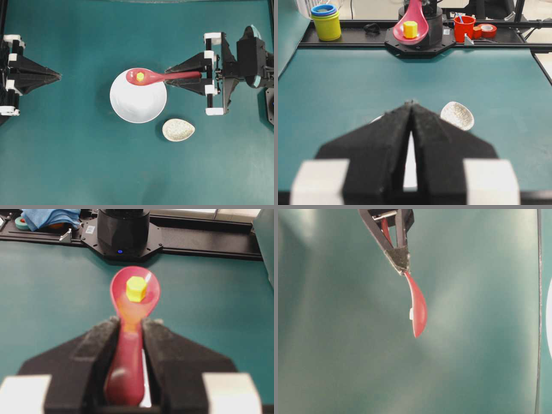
(1) How far is the red cup @ [464, 28] from me, looking through this camera, in cm? Tell me briefly.
Solution: Close to 77.1 cm.
(2) Straight-line distance, the spot at pixel [368, 94] to the red tape roll @ [486, 30], in cm? Tell me briefly.
Solution: About 43.4 cm apart.
(3) Who's farther from the camera here, the spot at pixel [368, 94] or the red tape roll @ [486, 30]? Answer in a sentence.
Solution: The red tape roll @ [486, 30] lies farther out.
